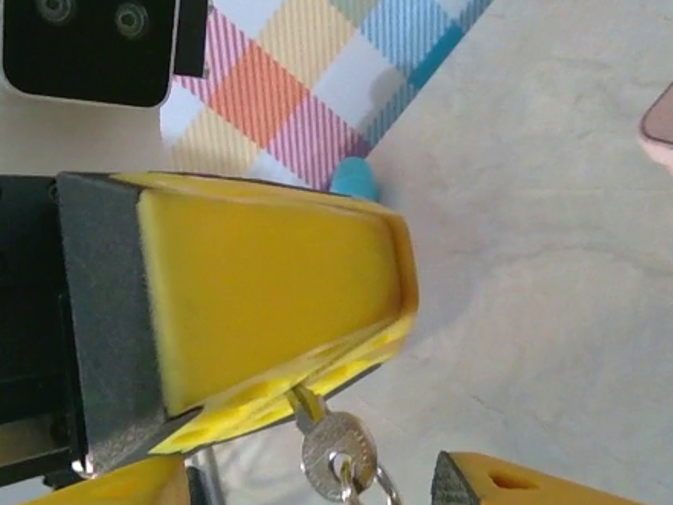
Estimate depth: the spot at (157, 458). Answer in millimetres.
The camera is 86 mm from the spot at (157, 458).
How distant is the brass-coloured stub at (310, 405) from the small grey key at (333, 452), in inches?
0.4 in or so.
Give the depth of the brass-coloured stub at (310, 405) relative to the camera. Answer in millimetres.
I'd estimate 102 mm.
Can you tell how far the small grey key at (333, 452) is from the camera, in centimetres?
Depth: 9.6 cm.
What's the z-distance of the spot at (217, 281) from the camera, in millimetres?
Looks like 87 mm.
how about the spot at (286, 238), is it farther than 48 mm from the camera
Yes.
